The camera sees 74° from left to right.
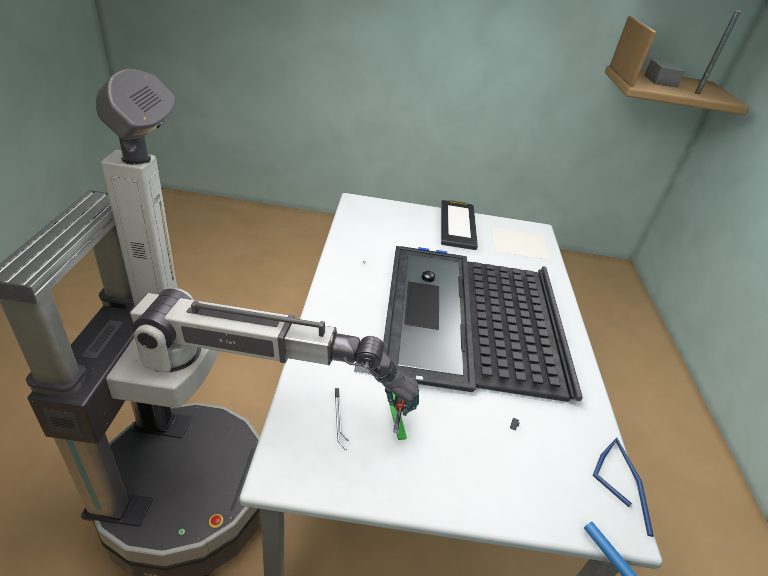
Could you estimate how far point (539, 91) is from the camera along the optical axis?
3.24 m

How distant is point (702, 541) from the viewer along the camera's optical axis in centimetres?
217.3

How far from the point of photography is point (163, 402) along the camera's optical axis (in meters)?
1.43

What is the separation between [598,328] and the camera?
3221 millimetres

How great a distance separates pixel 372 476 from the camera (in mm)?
1382

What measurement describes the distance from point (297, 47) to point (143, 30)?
98.9cm

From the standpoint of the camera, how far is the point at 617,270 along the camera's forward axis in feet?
12.43

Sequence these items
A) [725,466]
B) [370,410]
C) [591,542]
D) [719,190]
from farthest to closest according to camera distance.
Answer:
[719,190] > [725,466] > [370,410] > [591,542]

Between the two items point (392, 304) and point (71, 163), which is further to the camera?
point (71, 163)

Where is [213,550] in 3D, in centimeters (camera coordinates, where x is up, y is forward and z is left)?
(-90.1, 174.7, 58.5)

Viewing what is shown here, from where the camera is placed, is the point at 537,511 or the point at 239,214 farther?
the point at 239,214

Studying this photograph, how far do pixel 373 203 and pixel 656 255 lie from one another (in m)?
2.22

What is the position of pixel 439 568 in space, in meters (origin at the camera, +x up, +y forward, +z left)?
(-1.076, 1.952, -0.213)

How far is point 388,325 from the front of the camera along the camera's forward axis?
1.82 m

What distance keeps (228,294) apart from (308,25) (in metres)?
1.72

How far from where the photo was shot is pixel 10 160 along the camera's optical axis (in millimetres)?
2672

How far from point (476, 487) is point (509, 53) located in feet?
8.79

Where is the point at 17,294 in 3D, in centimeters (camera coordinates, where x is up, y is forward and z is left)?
(-1.4, 110.8, 79.8)

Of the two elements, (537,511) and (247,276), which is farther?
(247,276)

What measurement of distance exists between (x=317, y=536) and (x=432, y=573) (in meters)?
0.46

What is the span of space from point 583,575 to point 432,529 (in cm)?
57.2

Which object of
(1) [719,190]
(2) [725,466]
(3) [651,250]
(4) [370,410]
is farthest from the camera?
(3) [651,250]

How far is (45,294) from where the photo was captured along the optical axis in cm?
114.7
